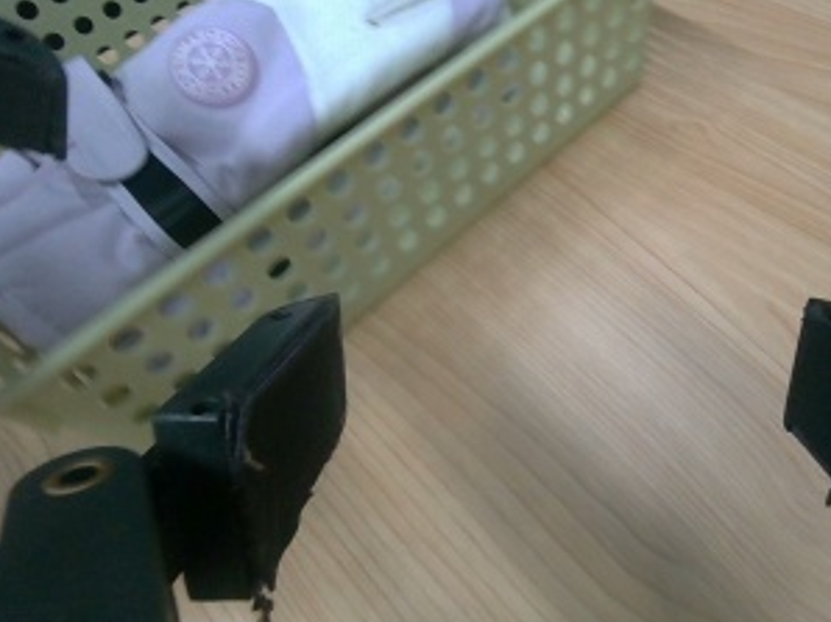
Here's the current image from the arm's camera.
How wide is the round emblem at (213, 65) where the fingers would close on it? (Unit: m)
Probably around 0.030 m.

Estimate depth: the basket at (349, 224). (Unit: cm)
The depth is 20.6 cm.

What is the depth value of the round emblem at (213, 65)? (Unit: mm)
I'd say 223 mm.

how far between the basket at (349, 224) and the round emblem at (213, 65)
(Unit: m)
Just about 0.085 m.

